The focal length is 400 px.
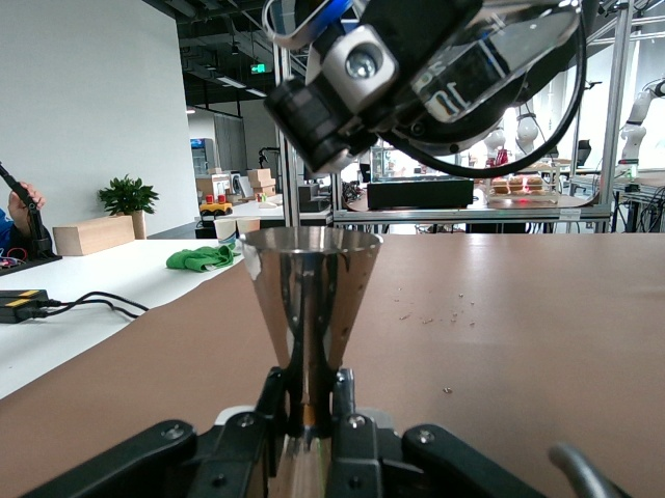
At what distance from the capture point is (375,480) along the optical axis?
0.087 meters

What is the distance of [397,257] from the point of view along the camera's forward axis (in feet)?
3.211

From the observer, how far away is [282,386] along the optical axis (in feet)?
0.479

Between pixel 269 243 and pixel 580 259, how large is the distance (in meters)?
0.927

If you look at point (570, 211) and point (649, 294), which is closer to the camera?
point (649, 294)

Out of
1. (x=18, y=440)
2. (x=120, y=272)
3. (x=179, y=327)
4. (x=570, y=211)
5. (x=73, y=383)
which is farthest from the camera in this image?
(x=570, y=211)

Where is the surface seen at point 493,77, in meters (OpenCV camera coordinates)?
(0.081, -0.090, 0.205)

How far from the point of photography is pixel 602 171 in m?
1.649

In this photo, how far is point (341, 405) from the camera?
133 mm

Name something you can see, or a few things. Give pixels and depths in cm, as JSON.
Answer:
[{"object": "steel funnel-shaped cup", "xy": [311, 311], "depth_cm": 12.0}]

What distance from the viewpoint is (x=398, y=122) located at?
242 millimetres

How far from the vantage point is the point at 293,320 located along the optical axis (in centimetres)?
12.3

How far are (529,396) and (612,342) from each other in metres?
0.187

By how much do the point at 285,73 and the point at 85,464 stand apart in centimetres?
124.2

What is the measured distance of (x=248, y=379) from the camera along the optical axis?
17.89 inches

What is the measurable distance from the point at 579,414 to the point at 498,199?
1.791 metres

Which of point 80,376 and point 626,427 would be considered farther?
point 80,376

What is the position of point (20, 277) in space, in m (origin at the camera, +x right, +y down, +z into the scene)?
(-0.780, 0.059, 0.987)
